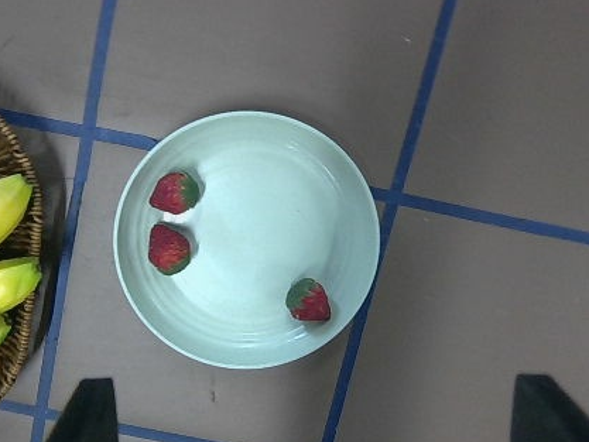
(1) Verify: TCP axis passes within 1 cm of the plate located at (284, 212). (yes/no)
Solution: no
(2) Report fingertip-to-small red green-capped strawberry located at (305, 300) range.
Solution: around 33.6 cm
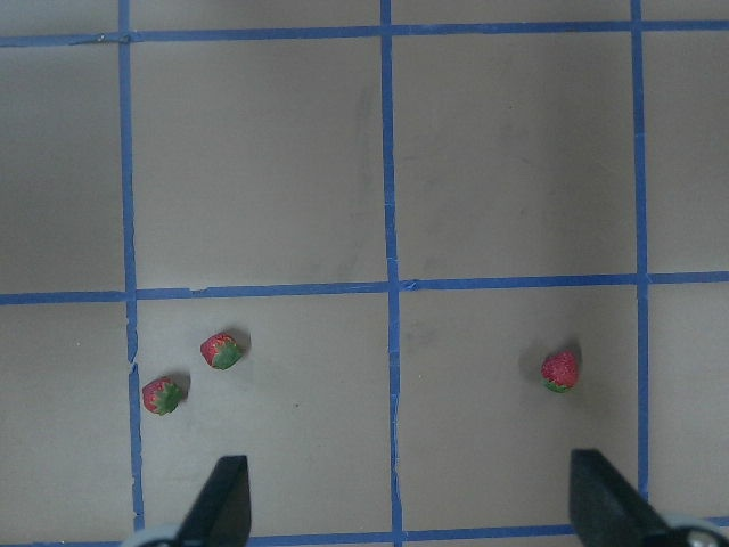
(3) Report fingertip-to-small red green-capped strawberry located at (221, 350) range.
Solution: around 33.5 cm
